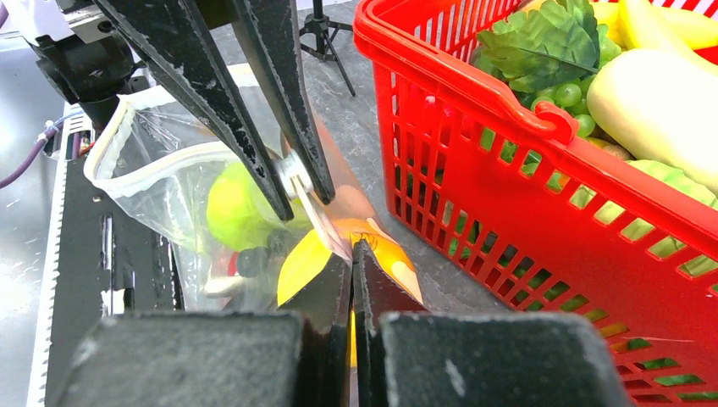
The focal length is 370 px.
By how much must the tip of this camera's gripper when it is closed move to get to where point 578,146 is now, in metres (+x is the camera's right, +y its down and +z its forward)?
(0.112, -0.046, 0.032)

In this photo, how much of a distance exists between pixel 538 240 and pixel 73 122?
2.011 feet

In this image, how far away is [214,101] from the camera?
96 mm

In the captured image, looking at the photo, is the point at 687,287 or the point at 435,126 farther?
the point at 435,126

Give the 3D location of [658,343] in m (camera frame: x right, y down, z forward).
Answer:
(0.201, 0.093, 0.242)

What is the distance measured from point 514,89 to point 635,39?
110mm

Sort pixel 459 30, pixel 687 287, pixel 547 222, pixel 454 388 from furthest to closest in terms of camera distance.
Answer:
pixel 459 30
pixel 547 222
pixel 687 287
pixel 454 388

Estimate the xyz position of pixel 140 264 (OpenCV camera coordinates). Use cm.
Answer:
(-23.5, 6.4, 39.4)

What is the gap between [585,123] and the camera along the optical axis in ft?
0.952

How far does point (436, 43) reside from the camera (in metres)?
0.325

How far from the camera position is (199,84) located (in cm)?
9.3

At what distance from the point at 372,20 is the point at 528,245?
0.636 feet

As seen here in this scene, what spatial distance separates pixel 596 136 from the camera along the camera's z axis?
30.1 cm

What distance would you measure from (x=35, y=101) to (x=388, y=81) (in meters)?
0.575

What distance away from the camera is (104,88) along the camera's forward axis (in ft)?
1.421

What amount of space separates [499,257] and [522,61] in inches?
6.40

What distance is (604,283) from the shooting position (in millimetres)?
241

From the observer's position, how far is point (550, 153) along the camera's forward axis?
19.0cm

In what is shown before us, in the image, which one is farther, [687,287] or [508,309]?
[508,309]

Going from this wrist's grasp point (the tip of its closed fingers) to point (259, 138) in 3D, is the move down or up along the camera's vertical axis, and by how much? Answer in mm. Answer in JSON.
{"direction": "up", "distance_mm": 36}

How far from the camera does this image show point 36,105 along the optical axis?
1.760 ft

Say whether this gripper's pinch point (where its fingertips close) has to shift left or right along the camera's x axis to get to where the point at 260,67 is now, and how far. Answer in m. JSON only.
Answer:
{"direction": "left", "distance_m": 0.025}

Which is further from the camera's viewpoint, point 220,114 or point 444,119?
point 444,119

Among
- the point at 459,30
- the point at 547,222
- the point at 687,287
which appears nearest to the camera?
the point at 687,287

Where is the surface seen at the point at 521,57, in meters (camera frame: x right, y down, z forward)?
(0.132, -0.118, 0.292)

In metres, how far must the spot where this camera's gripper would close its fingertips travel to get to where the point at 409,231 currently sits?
0.280

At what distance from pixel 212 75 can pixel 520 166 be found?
0.195 meters
